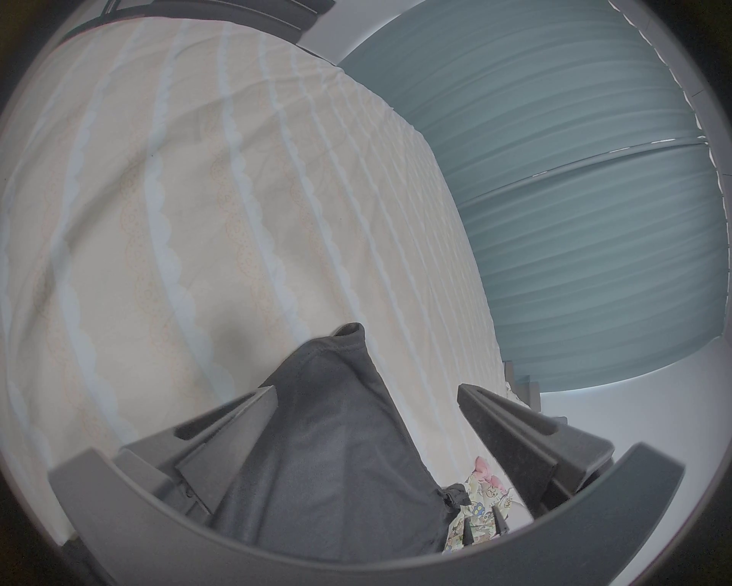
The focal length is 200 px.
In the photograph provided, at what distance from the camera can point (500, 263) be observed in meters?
1.163

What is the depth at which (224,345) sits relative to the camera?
0.117m

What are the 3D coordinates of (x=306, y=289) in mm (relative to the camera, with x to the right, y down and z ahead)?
(-54, -3, 178)

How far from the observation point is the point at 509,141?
84.2 cm

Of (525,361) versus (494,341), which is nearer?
(494,341)

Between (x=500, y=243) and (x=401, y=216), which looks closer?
(x=401, y=216)

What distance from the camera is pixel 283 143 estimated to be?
0.187m

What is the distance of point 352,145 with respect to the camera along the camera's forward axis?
0.297m

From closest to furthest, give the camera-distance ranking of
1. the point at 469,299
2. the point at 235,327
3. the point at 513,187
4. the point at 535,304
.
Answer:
the point at 235,327 → the point at 469,299 → the point at 513,187 → the point at 535,304

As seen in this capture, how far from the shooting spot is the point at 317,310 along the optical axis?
182 millimetres

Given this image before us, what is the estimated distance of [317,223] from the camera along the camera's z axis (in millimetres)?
203

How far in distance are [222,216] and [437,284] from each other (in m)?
0.409

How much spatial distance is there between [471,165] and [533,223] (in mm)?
534

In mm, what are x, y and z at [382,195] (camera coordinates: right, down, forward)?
(30, -172, 329)

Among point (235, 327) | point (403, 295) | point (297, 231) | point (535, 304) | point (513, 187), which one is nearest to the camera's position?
point (235, 327)

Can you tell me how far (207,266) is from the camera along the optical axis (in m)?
0.117

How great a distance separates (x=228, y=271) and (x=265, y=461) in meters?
0.143

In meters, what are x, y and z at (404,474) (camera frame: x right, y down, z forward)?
(0.054, 0.247, 0.207)

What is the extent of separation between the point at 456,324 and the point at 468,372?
0.152 meters

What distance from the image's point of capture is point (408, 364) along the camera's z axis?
275mm

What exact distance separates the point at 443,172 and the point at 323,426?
4.789 ft

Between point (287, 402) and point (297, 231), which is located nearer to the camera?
point (287, 402)

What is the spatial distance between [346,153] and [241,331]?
0.301 meters
